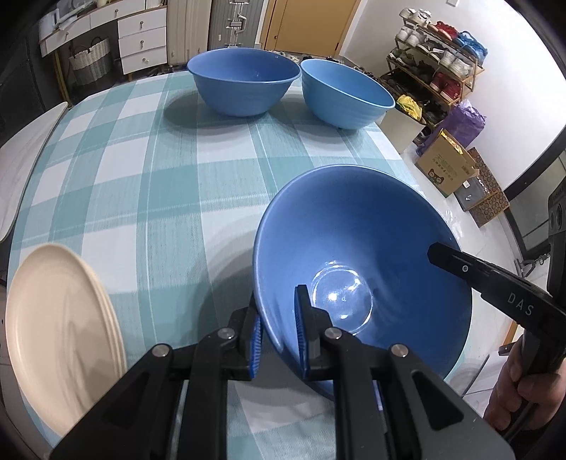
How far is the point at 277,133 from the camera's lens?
29.5 centimetres

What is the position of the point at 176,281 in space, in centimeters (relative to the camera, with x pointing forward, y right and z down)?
(17.9, -9.6, 4.2)

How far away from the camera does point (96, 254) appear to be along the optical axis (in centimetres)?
16.6

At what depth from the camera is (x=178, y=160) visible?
237 mm

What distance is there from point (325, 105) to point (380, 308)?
0.905ft

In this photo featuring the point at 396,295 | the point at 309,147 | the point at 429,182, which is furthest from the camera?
the point at 429,182

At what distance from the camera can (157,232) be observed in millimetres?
194

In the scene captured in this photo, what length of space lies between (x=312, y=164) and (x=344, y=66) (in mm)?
244

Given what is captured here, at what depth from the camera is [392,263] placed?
0.607ft

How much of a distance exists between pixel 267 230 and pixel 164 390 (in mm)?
92

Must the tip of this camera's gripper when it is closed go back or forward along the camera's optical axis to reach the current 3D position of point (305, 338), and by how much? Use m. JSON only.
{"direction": "back", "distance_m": 0.053}

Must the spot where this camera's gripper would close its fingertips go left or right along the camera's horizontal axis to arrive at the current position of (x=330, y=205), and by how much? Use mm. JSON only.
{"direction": "right", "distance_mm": 38}

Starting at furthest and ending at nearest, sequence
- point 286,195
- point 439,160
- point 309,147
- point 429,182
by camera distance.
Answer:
point 429,182 > point 439,160 > point 309,147 > point 286,195

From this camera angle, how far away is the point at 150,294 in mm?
167

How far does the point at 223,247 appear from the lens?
20.3cm

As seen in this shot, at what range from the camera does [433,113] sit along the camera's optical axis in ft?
3.555

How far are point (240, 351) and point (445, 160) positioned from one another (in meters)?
1.412

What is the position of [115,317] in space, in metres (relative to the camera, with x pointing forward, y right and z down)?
(0.124, -0.130, 0.064)

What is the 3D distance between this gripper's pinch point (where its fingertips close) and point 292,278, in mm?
26

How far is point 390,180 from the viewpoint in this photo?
157 millimetres

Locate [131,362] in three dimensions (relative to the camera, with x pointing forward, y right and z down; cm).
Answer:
(13.4, -13.4, 11.3)

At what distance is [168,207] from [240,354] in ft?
0.612

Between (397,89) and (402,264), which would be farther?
(397,89)

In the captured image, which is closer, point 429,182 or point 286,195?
point 286,195

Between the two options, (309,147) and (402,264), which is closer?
(402,264)

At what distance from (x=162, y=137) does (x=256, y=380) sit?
31.5 centimetres

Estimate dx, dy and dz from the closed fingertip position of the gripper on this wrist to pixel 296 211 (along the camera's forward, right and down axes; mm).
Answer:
(13, 10, -51)
